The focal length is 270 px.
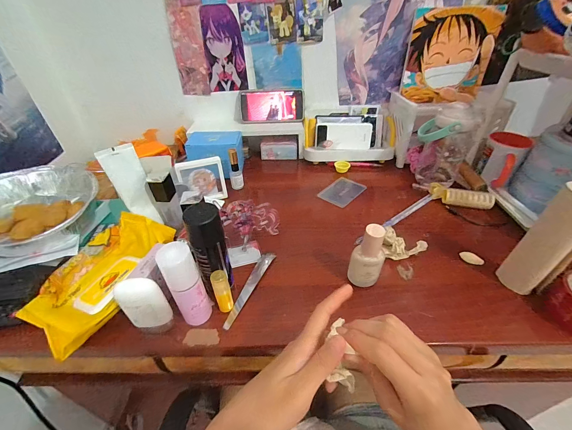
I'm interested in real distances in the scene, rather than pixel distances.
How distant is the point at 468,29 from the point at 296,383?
79.9cm

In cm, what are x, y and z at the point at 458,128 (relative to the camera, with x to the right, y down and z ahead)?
(32.3, -16.1, 50.1)

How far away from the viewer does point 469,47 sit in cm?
63.2

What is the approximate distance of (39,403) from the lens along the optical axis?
60.6cm

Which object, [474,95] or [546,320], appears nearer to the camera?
[546,320]

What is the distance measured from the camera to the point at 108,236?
0.435 metres

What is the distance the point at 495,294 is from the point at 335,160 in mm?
422

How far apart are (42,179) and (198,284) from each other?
0.408 meters

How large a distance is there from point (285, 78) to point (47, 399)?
0.955m

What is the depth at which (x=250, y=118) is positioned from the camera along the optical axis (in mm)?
714

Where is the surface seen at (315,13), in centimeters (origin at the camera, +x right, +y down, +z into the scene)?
(6.7, -44.9, 60.0)

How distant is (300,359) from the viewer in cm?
22.0

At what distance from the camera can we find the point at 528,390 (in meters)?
0.581

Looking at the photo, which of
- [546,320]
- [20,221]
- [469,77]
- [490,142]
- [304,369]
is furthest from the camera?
[469,77]

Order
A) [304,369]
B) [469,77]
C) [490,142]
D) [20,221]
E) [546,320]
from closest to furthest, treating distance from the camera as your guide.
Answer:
[304,369], [546,320], [20,221], [490,142], [469,77]

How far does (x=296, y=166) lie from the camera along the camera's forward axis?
735 mm

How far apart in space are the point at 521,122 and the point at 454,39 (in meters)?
0.371

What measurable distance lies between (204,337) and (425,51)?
753 millimetres

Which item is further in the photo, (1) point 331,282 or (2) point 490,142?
(2) point 490,142

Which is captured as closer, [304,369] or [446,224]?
[304,369]

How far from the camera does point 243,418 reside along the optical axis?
0.209 m

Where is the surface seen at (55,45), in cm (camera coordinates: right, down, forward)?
(-52.5, -38.6, 61.2)

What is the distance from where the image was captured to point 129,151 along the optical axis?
411 mm
